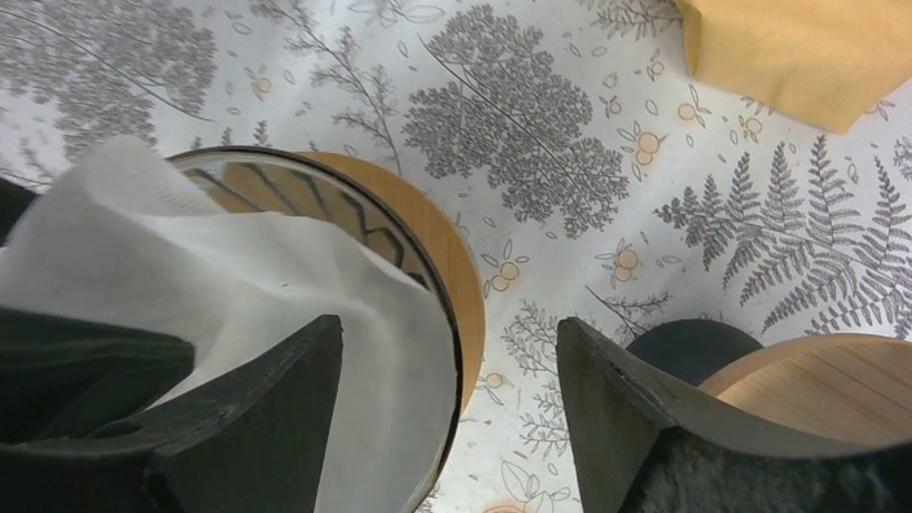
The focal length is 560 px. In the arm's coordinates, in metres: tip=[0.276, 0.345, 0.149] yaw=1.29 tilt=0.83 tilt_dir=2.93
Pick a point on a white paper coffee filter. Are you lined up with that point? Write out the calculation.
White paper coffee filter: pixel (127, 254)
Where the gripper would land if it went straight down: (447, 330)
Gap right in the picture: about -0.072 m
Gap up in the picture: about 0.022 m
Picture right, in the arm's axes = (cos(yaw), sin(yaw)) = (cos(1.29), sin(1.29)) = (0.277, 0.961)
Picture up, in the arm's axes = (-sin(yaw), cos(yaw)) = (-0.961, 0.277)
Move = gap right * picture right + gap up * picture up = -0.072 * (0.277, 0.961) + 0.022 * (-0.961, 0.277) = (-0.041, -0.063) m
Target = tip + move = (0.276, 0.345) + (-0.041, -0.063) = (0.235, 0.282) m
Length of the move = sqrt((-0.041)^2 + (-0.063)^2) = 0.075 m
Lined up (within 0.02 m)? 0.075 >= 0.02, so no
